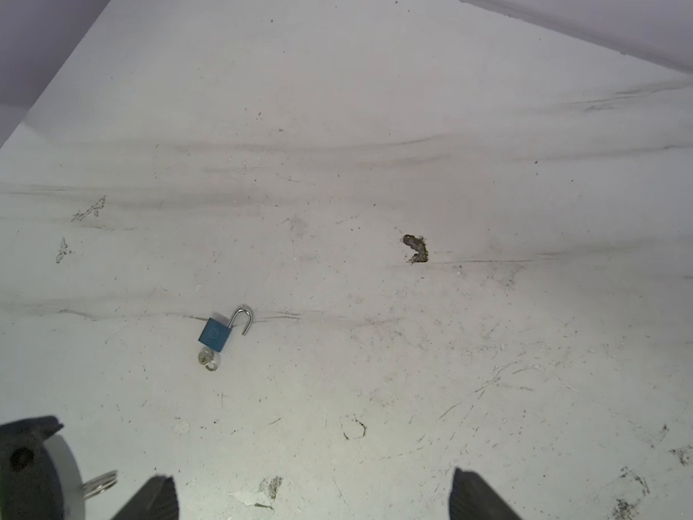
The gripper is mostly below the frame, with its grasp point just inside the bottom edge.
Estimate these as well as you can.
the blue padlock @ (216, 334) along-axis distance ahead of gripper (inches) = 10
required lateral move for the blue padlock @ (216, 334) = left
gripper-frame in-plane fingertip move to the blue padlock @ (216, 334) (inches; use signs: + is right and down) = [-3, 5]
